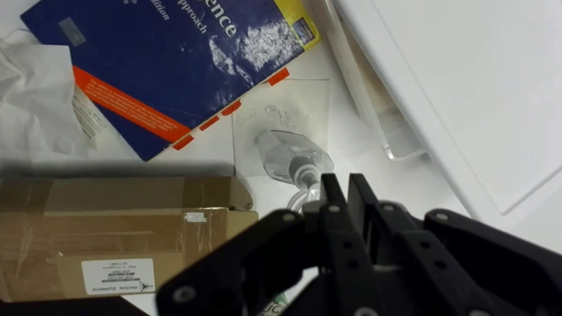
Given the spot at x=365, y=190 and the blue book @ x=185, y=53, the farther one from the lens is the blue book @ x=185, y=53.
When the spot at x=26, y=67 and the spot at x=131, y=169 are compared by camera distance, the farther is the spot at x=131, y=169.
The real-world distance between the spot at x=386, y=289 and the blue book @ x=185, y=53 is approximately 31.7 cm.
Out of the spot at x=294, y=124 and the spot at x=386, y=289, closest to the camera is the spot at x=386, y=289.
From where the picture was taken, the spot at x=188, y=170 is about 41.3 cm away.
